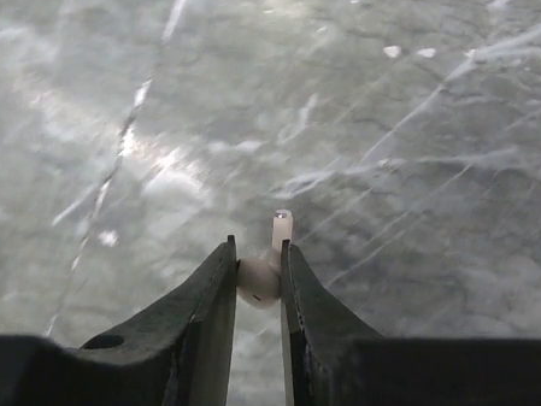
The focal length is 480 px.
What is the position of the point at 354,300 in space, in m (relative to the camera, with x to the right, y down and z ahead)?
(0.031, 0.035, 0.173)

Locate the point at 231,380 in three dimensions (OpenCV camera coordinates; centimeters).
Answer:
(-1.5, 7.0, 18.9)

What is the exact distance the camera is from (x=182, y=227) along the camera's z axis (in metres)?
0.175

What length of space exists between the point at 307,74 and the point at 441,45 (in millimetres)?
42

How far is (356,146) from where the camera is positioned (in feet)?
0.518

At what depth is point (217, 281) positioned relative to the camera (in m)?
0.111

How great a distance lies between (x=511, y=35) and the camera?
5.59 inches

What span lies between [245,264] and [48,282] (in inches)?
3.33

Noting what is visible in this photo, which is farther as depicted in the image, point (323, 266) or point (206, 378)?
point (323, 266)

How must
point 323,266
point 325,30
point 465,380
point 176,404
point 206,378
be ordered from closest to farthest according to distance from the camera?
1. point 465,380
2. point 176,404
3. point 206,378
4. point 325,30
5. point 323,266

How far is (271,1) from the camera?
150 millimetres

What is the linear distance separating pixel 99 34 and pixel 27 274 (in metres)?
0.099

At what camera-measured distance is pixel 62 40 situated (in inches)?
6.42

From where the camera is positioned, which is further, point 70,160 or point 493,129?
point 70,160

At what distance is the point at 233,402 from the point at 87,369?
0.541 feet

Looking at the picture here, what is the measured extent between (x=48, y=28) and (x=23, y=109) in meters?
0.031

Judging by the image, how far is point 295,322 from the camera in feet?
0.290

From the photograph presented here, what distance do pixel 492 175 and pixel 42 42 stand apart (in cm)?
15.9

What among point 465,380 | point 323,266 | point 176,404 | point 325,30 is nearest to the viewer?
point 465,380

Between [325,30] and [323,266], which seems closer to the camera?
[325,30]

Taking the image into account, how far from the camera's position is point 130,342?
0.246 ft

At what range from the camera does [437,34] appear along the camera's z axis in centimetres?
14.5

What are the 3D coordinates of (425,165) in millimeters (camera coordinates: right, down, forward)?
(51, -12, 156)
